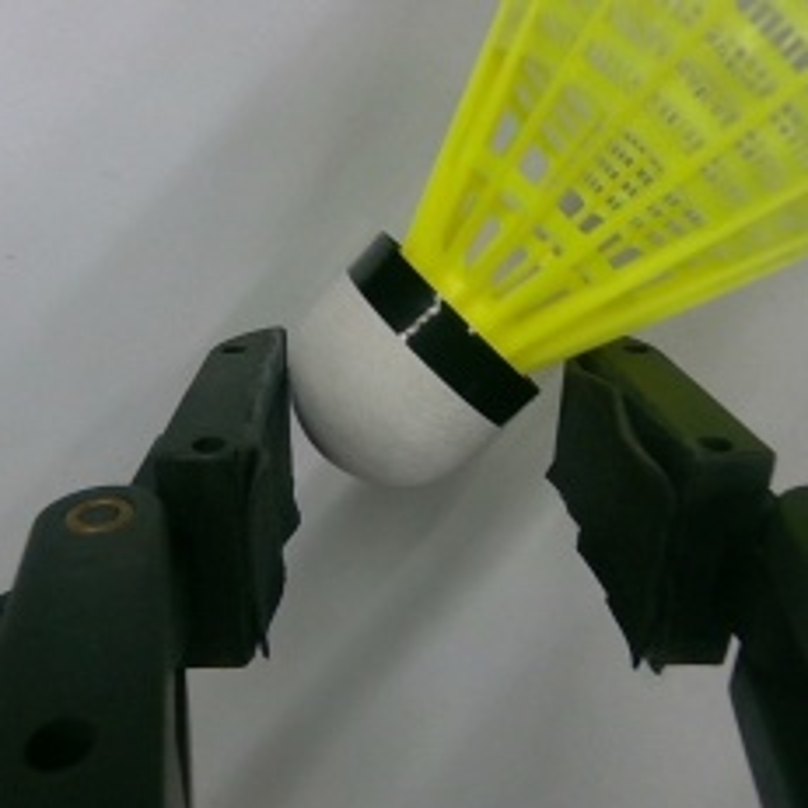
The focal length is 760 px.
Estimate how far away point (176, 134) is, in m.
0.138
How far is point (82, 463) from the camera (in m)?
0.136
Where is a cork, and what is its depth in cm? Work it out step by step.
Location: (376, 410)
Edge pixels: (296, 328), (443, 472)
Size in the image = sqrt((443 - 296)^2 + (472 - 328)^2) = 206 px
Real size ≈ 2.3 cm
Distance from the camera = focal length * real size / size in the image = 760 * 2.3 / 206 = 8.5 cm
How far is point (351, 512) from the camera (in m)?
0.137
